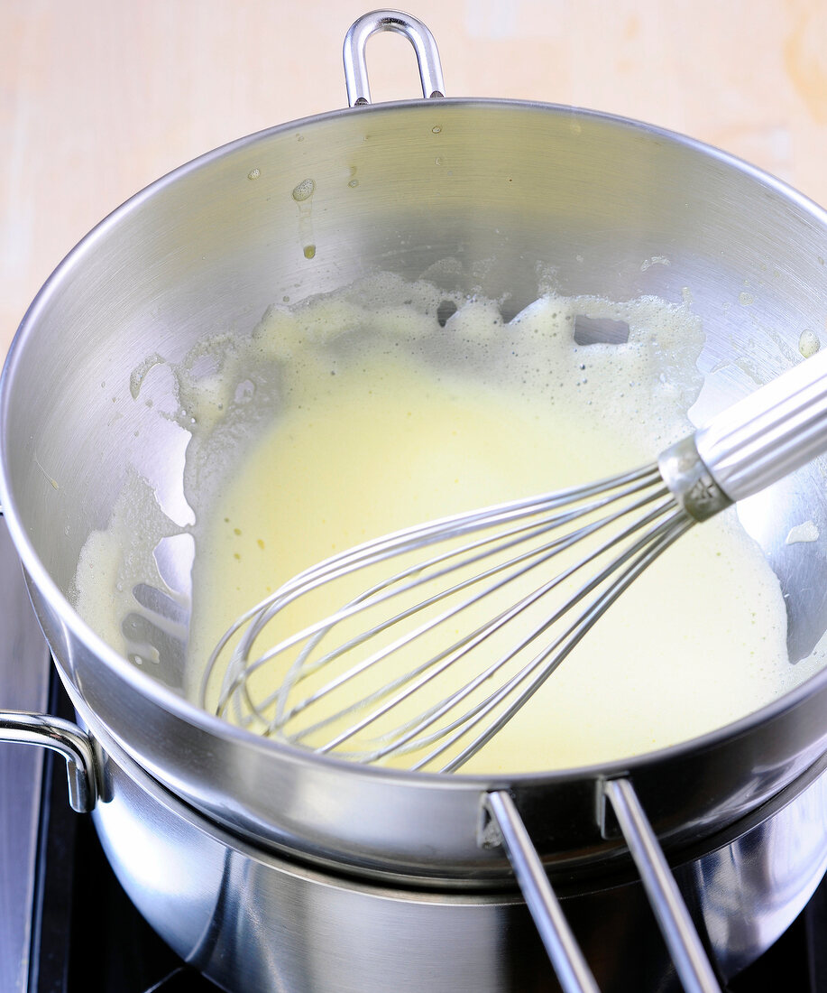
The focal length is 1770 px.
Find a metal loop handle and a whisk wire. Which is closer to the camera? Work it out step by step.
Metal loop handle: at (412, 37), depth ≈ 60.5 cm
Whisk wire: at (396, 549), depth ≈ 52.9 cm
Comparison: 52.9 < 60.5
Answer: whisk wire
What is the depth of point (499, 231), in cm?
65.1
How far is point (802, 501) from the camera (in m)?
0.63
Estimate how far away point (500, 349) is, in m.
0.67
